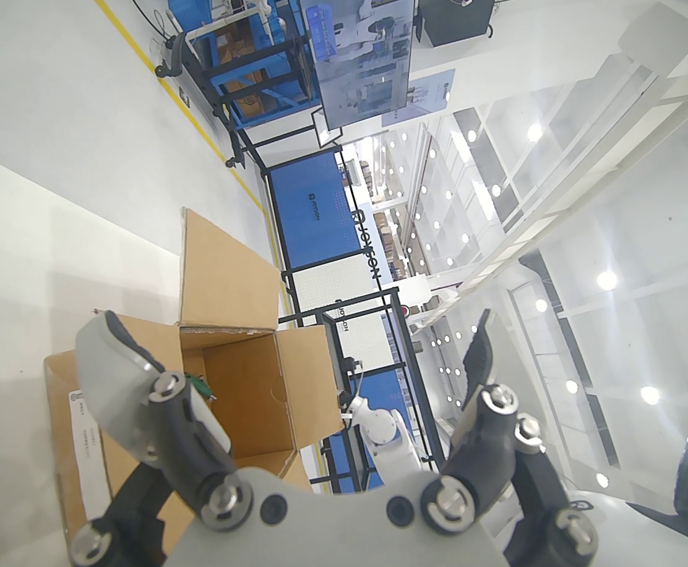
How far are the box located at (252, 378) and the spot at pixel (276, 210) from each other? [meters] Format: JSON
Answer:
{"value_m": 3.45}
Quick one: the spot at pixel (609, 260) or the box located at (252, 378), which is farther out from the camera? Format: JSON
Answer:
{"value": "spot at pixel (609, 260)"}
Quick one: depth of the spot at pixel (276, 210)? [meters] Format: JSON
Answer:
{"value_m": 3.75}
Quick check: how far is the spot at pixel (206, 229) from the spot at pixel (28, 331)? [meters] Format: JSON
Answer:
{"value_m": 0.21}
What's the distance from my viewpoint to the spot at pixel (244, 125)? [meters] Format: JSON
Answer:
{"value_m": 2.99}
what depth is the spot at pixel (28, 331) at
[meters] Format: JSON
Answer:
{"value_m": 0.27}
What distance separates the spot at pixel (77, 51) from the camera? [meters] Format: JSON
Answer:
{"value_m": 1.22}
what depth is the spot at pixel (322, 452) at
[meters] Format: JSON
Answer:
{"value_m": 2.92}
